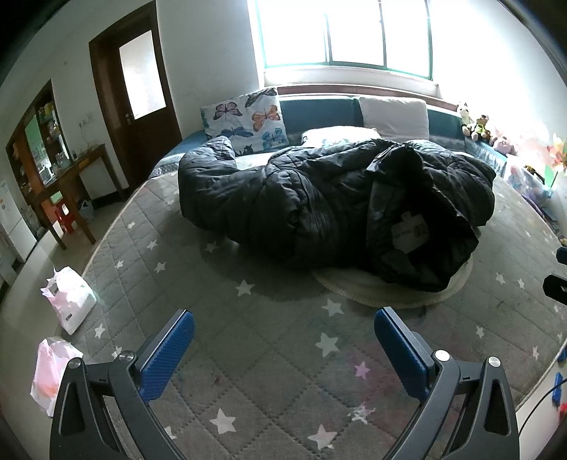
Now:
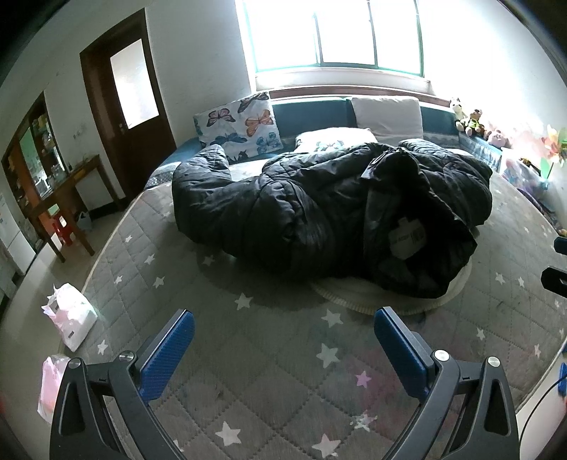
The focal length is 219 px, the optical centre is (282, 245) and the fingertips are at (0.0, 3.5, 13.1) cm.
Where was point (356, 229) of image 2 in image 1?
[360, 221]
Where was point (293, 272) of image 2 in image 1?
[296, 261]
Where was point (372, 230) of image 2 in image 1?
[375, 220]
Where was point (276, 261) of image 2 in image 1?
[280, 248]
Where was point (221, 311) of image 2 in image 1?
[221, 297]
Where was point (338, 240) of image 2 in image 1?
[342, 230]
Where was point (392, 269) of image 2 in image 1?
[395, 261]
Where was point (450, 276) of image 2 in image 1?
[452, 271]
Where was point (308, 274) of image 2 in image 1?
[311, 262]
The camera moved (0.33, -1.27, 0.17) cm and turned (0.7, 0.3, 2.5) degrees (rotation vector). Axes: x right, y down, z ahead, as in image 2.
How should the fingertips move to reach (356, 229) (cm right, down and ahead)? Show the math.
Match in image 1: (360, 221)
Lens distortion: small
With the camera's turn undone = (360, 221) rotated by (-0.7, -0.3, -2.5) degrees = (358, 220)
Parallax in y = 220 - 229 = -9 px, too small to triangulate
Depth by eye: about 27.8 cm
Right of the camera: about 9.8 cm
Down from the camera: about -2.1 cm
From the fingertips = (right, down, depth) - fingertips = (9.8, -2.1, 27.8) - (0.0, 3.5, 13.1) = (9.8, -5.6, 14.7) cm
Would the fingertips close on that exact spot? no
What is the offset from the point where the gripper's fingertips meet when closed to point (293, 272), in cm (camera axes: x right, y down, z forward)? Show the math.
Match in image 1: (296, 261)
Lens distortion: small
With the camera's turn undone = (296, 261) rotated by (-0.7, -0.3, -2.5) degrees = (296, 263)
Parallax in y = 263 - 272 = -9 px, too small to triangulate
Depth by eye: about 28.6 cm
Right of the camera = (x - centre x) * depth / focal length = (293 - 282) * 28.6 / 219 = 1.4 cm
Down from the camera = (y - centre y) * depth / focal length = (272 - 245) * 28.6 / 219 = 3.5 cm
From the fingertips = (right, down, depth) - fingertips = (1.4, 3.5, 28.6) - (0.0, 3.5, 13.1) = (1.4, 0.0, 15.5) cm
Would the fingertips close on that exact spot? no
